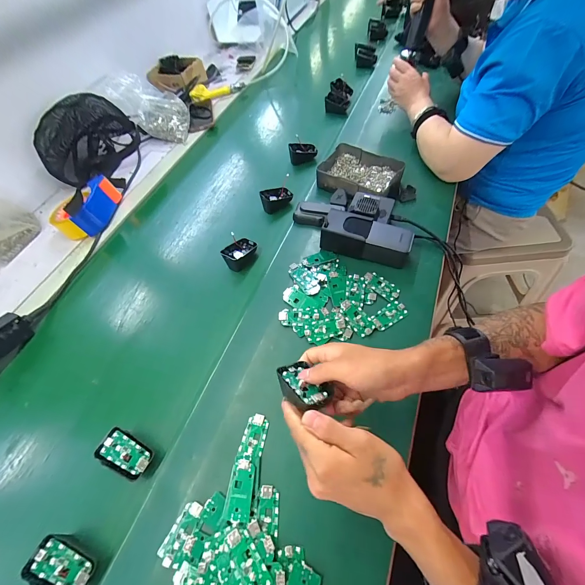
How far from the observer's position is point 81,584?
1.090 feet

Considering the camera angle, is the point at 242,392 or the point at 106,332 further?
the point at 106,332

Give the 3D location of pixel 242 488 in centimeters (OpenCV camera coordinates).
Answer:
(-6.2, 24.3, 36.5)

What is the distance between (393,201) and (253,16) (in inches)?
42.15

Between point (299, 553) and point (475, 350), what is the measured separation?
30.6 cm

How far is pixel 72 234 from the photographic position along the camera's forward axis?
0.665 meters

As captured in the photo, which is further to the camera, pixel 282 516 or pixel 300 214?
pixel 300 214

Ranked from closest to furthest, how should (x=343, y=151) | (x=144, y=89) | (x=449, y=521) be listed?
1. (x=449, y=521)
2. (x=343, y=151)
3. (x=144, y=89)

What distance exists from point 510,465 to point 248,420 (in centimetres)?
33.2

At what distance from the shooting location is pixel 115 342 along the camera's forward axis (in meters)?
0.713

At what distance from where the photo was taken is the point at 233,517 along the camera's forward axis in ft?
1.148

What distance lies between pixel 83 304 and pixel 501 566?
32.18 inches

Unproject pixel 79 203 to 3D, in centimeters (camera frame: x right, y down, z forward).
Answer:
(-47.1, -19.8, 65.1)

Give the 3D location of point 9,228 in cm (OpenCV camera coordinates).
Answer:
(-64.7, -14.7, 67.3)

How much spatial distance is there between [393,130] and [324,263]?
1.775 ft

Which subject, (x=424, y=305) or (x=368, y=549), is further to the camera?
(x=424, y=305)

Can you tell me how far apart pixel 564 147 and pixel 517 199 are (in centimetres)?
12.3

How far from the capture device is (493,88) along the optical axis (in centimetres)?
51.7

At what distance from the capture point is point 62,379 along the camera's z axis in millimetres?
622

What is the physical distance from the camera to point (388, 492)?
25.7 cm

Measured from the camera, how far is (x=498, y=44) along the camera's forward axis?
1.668 feet

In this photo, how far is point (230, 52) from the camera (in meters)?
1.168

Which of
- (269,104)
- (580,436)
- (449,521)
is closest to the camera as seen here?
(580,436)
